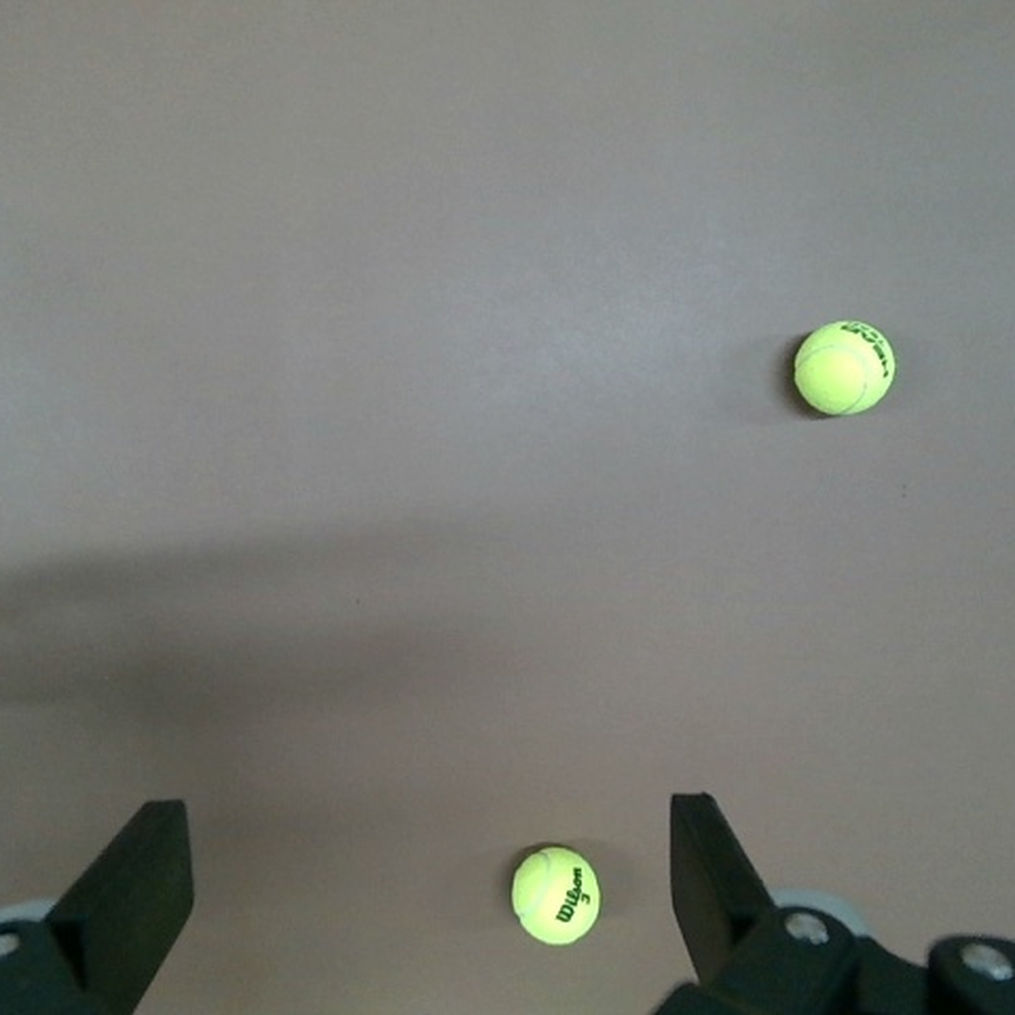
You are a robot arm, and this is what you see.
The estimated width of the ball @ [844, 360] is sixty-three millimetres.
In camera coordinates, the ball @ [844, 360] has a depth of five hundred fifty-six millimetres.
